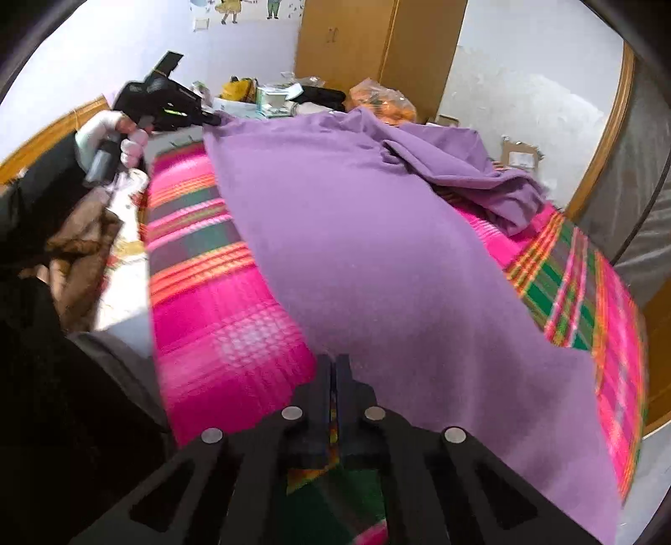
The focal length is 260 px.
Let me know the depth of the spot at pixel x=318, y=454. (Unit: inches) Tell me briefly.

The spot at pixel x=318, y=454 sits about 2.6 inches away.

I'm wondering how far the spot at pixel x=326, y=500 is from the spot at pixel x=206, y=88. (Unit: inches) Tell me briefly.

Around 70.1 inches, point to point.

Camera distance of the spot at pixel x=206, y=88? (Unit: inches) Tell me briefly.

It's 40.5 inches away.

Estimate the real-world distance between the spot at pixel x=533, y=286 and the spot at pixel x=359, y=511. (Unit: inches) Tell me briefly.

10.2 inches or so.

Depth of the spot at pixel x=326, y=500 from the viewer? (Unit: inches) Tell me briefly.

It's 3.6 inches away.

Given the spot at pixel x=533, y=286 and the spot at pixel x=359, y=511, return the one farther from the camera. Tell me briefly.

The spot at pixel x=533, y=286 is farther.

